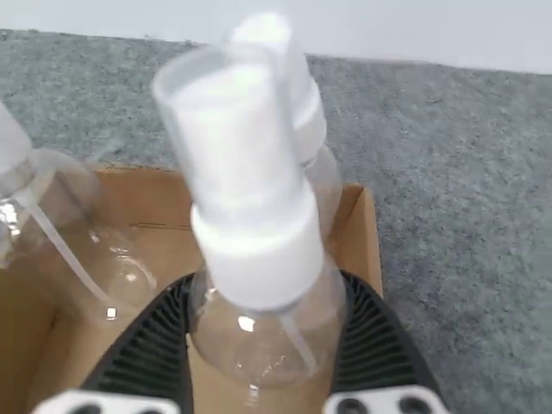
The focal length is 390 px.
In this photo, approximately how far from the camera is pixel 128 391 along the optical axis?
8.3cm

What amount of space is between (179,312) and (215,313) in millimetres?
13

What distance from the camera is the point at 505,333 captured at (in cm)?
19.9

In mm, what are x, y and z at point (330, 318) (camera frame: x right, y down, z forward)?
(12, 29, 103)

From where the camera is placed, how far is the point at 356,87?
0.954ft

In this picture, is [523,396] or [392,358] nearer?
[392,358]

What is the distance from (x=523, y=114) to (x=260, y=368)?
0.272m

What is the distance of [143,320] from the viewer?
0.098 metres

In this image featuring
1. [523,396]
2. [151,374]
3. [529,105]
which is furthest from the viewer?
[529,105]

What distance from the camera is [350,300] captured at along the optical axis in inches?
4.46

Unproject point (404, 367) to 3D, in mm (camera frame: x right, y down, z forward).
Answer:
(27, 36, 88)

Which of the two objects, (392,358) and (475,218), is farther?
(475,218)

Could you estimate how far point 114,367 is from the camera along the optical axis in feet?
0.279

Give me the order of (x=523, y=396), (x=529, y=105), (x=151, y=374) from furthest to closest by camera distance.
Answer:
(x=529, y=105) → (x=523, y=396) → (x=151, y=374)

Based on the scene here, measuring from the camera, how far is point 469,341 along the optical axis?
0.647 feet

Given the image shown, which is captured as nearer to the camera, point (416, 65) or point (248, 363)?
point (248, 363)

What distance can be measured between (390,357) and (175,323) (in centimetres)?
5.4

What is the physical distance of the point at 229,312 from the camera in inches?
3.82

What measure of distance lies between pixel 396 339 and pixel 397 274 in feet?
0.419

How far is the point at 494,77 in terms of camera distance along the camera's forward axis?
28.6cm

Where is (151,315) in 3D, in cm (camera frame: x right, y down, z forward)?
(-3.4, 2.8, 10.1)

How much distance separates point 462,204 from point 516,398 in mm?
106
